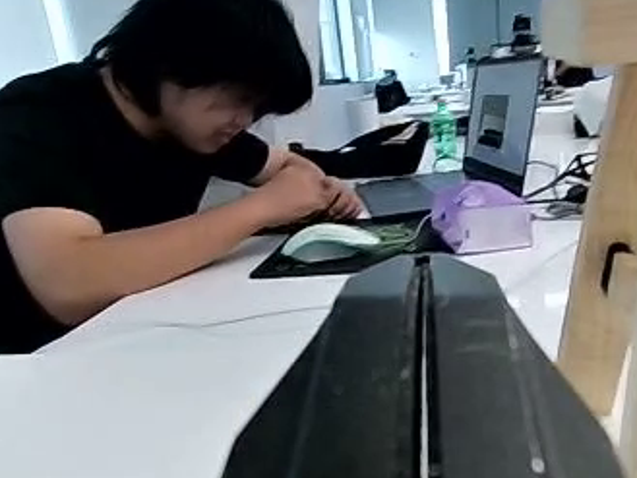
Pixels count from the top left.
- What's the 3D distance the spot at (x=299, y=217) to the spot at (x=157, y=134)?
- roughly 0.234 meters
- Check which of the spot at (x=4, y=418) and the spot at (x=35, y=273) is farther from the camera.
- the spot at (x=35, y=273)
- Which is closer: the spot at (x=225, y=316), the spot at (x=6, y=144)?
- the spot at (x=225, y=316)
